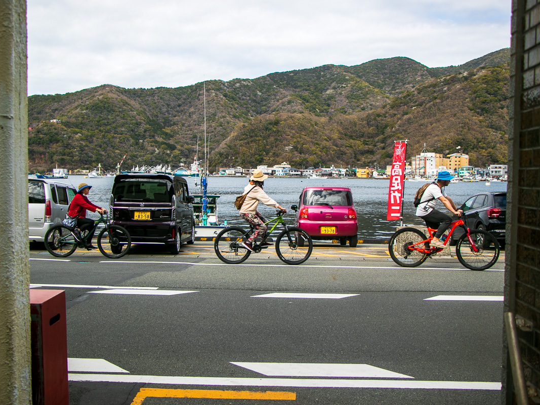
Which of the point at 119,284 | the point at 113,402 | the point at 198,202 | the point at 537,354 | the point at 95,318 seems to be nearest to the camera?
the point at 537,354

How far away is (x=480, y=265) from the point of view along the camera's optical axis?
8.93 meters

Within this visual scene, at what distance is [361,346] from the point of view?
177 inches

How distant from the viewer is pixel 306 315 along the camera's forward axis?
5515mm

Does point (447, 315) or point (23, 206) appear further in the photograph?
point (447, 315)

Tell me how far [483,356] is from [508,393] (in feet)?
5.99

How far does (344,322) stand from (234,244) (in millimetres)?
4678

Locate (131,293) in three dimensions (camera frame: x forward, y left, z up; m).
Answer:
(6.57, 2.03, -1.33)

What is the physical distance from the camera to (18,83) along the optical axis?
7.63 feet

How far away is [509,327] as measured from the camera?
235cm

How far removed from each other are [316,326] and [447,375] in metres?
1.60

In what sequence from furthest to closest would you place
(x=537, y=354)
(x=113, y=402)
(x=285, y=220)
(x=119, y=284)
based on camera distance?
(x=285, y=220) → (x=119, y=284) → (x=113, y=402) → (x=537, y=354)

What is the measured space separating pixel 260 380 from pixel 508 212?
2.28 meters

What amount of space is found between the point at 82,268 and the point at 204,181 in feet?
51.8

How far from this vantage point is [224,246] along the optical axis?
383 inches

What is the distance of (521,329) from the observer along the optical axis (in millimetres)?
2418

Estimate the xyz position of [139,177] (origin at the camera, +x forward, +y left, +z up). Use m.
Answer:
(11.05, 3.20, 0.62)

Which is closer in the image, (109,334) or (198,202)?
(109,334)

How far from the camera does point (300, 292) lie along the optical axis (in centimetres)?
675

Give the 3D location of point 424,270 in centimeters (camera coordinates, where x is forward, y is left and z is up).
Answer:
(893, -305, -133)

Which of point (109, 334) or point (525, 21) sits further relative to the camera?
point (109, 334)

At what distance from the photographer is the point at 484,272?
28.8 ft

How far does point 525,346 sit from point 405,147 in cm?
1292
